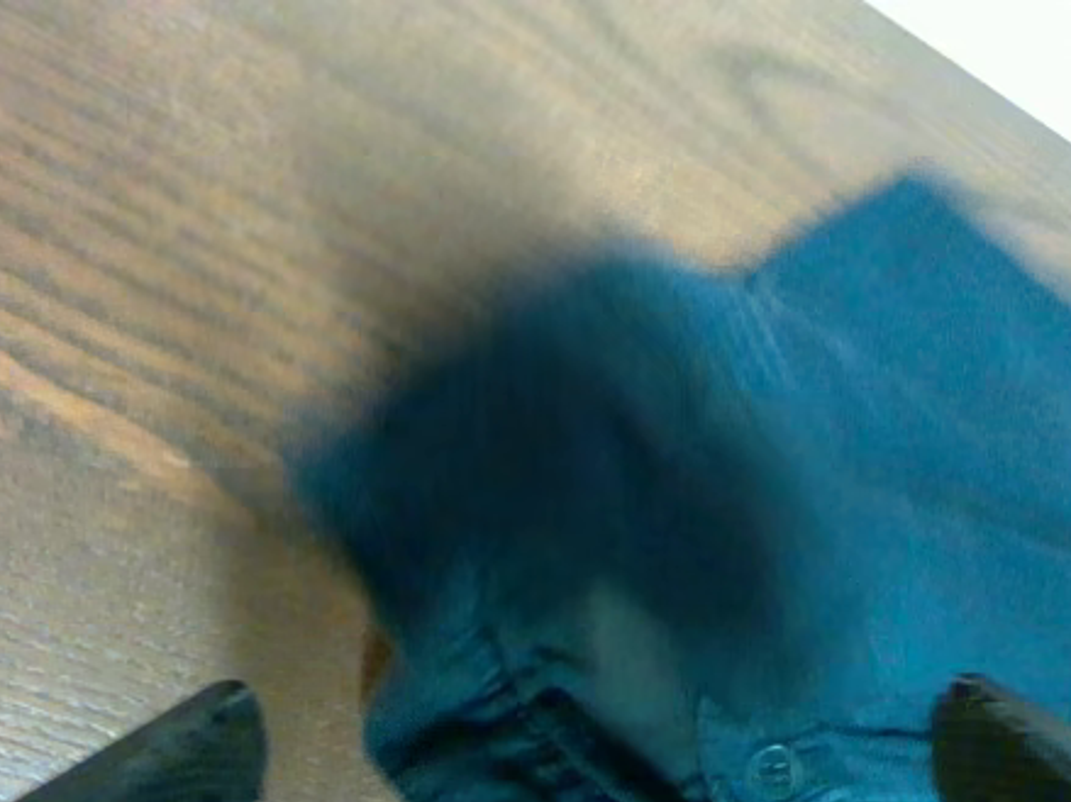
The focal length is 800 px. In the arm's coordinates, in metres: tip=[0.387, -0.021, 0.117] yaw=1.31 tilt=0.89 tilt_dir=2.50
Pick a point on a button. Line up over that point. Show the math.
Button: at (777, 776)
Where the gripper would land: (387, 726)
Gap right in the image ~ 0.123 m
Gap up in the image ~ -0.014 m
Image right, in the arm's axes = (cos(yaw), sin(yaw)) = (cos(1.31), sin(1.31)) = (0.258, 0.966)
Image up, in the arm's axes = (-sin(yaw), cos(yaw)) = (-0.966, 0.258)
Move = gap right * image right + gap up * image up = 0.123 * (0.258, 0.966) + (-0.014) * (-0.966, 0.258) = (0.045, 0.115) m
Goal = tip + move = (0.387, -0.021) + (0.045, 0.115) = (0.432, 0.094) m
Length of the move = sqrt(0.045**2 + 0.115**2) = 0.123 m
Already lined up (within 0.02 m)? 0.123 >= 0.02, so no
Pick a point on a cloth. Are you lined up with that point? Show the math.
Cloth: at (808, 483)
Where the gripper would land: (387, 726)
Gap right in the image ~ 0.142 m
Gap up in the image ~ 0.084 m
Image right, in the arm's axes = (cos(yaw), sin(yaw)) = (cos(1.31), sin(1.31)) = (0.258, 0.966)
Image up, in the arm's axes = (-sin(yaw), cos(yaw)) = (-0.966, 0.258)
Move = gap right * image right + gap up * image up = 0.142 * (0.258, 0.966) + 0.084 * (-0.966, 0.258) = (-0.045, 0.159) m
Goal = tip + move = (0.387, -0.021) + (-0.045, 0.159) = (0.342, 0.138) m
Length of the move = sqrt((-0.045)**2 + 0.159**2) = 0.165 m
Lined up (within 0.02 m)? 0.165 >= 0.02, so no
